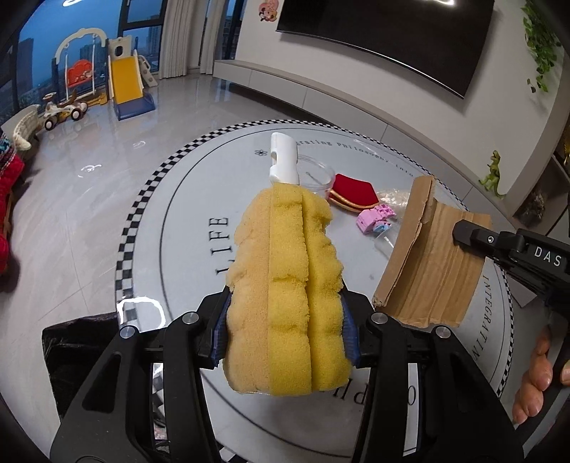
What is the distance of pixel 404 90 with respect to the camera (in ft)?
3.631

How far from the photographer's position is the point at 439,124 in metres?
1.069

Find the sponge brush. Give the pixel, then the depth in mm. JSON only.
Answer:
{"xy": [285, 285], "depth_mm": 76}

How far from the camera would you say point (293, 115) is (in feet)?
5.729

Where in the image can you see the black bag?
[78,342]

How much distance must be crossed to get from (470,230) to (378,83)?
156.5 cm

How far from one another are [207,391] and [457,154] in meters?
1.634

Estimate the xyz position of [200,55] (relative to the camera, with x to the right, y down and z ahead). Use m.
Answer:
(-1.333, -2.649, 2.421)

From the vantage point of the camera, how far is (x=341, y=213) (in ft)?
1.030

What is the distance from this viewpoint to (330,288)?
0.084 meters

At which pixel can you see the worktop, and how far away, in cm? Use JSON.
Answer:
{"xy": [199, 220], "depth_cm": 24.7}

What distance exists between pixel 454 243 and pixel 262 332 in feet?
0.513

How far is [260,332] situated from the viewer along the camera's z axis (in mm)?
68

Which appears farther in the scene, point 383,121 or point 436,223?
point 383,121

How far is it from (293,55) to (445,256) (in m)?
2.017

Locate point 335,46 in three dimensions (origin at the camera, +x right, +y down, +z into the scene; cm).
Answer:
(37.0, -137.3, 121.7)

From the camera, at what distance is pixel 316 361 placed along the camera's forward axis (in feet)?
0.217

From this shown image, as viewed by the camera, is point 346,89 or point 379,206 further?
point 346,89

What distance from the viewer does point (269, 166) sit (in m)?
0.356

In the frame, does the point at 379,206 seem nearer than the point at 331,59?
Yes
